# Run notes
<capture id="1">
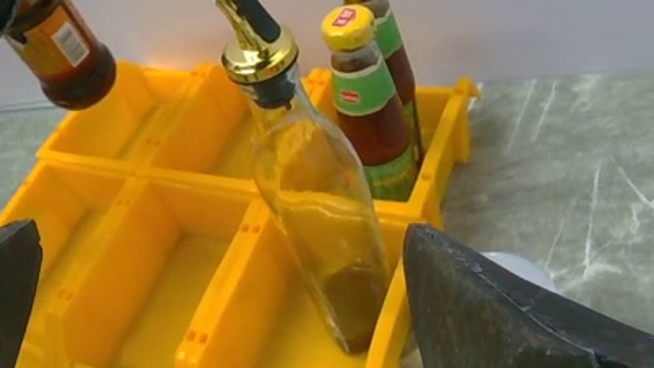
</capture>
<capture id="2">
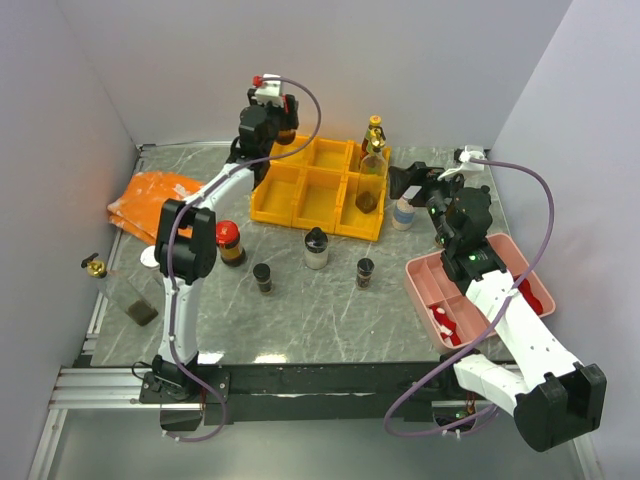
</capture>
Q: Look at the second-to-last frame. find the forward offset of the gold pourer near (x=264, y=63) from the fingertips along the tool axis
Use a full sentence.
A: Projected onto the approach axis, the distance from the fingertips to the gold pourer near (x=264, y=63) comes to 5 inches.
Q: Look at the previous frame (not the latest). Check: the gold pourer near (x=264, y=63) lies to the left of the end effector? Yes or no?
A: no
